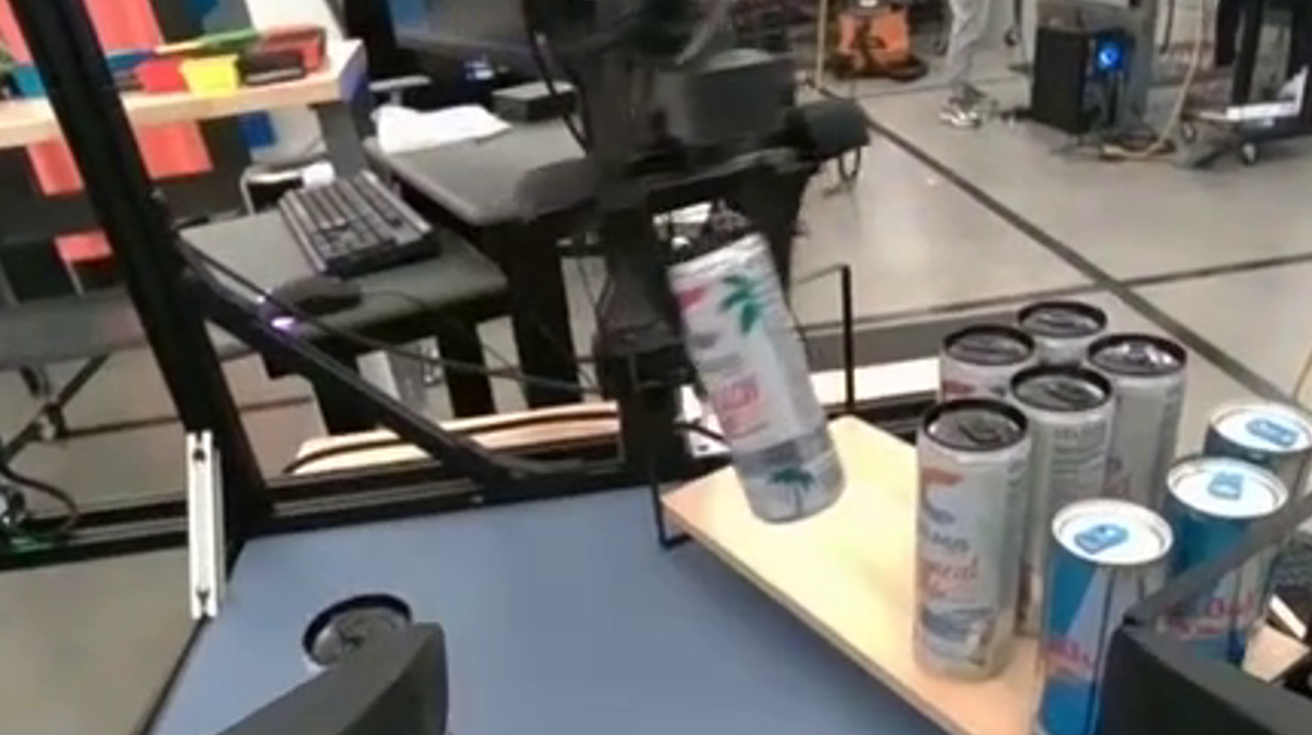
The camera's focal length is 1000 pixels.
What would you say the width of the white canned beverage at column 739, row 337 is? 5.6 centimeters
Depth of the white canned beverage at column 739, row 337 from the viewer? 51.1 centimeters
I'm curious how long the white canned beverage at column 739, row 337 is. 14.9 centimeters
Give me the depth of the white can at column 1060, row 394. 53.4 centimeters
